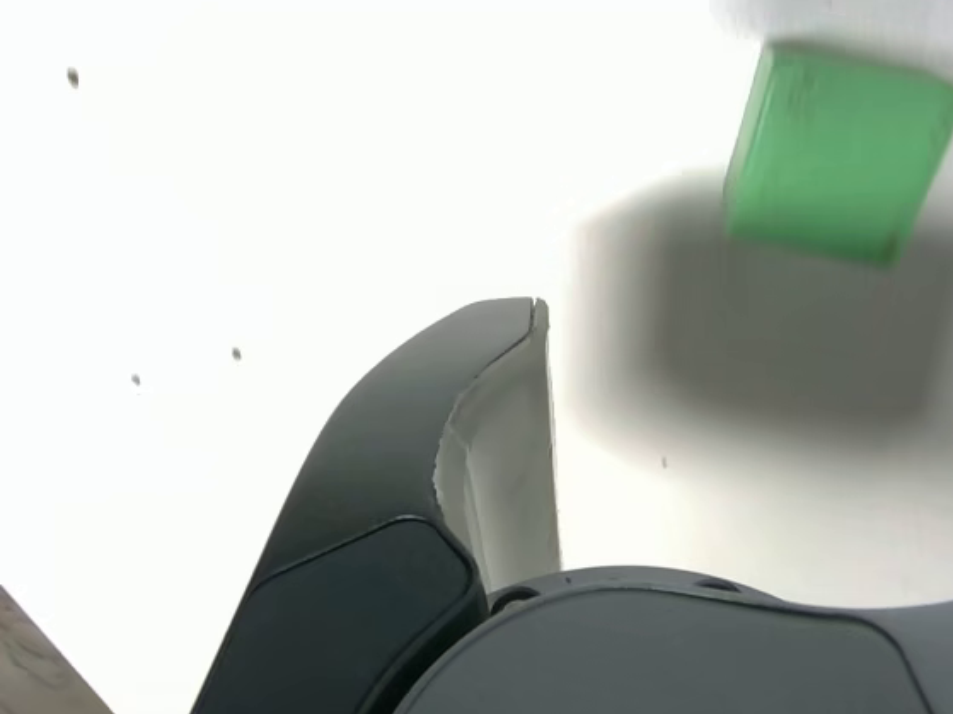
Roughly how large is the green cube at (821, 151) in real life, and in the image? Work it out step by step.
Physical size: about 4.1 cm
Endpoints: (741, 134), (932, 176)
Apparent size = sqrt((932 - 741)^2 + (176 - 134)^2) = 196 px
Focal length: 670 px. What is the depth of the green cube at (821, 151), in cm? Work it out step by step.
Distance = focal length * physical size / apparent size = 670 * 4.1 / 196 = 14.0 cm
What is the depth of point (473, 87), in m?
0.19
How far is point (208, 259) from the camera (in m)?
0.24
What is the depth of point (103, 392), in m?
0.29
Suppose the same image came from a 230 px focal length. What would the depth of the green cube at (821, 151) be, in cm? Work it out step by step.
Distance = focal length * physical size / apparent size = 230 * 4.1 / 196 = 4.8 cm
